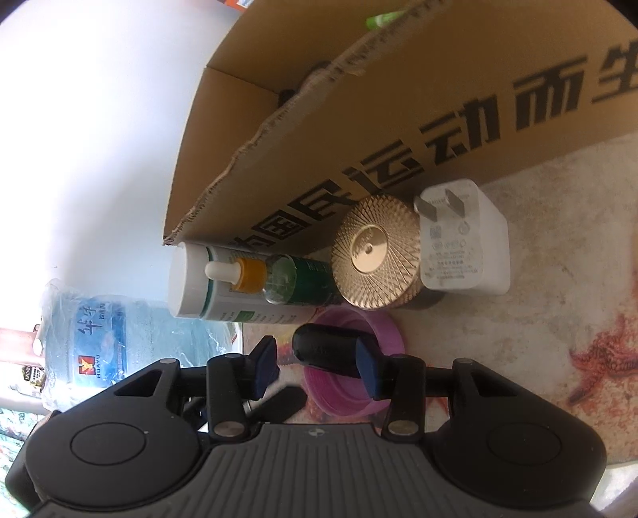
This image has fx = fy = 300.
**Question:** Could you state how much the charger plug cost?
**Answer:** The price of the charger plug cannot be determined from the photo.

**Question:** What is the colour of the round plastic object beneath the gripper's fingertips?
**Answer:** The round plastic object is purple.

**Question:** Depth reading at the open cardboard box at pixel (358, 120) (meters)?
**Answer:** 0.090 m

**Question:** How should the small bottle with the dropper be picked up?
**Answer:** It should be grasped gently around its glass body rather than by the soft rubber bulb, so that the contents are not disturbed.

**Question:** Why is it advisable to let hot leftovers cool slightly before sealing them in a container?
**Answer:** Allowing steam to escape first reduces the condensation that would otherwise make the food soggy.

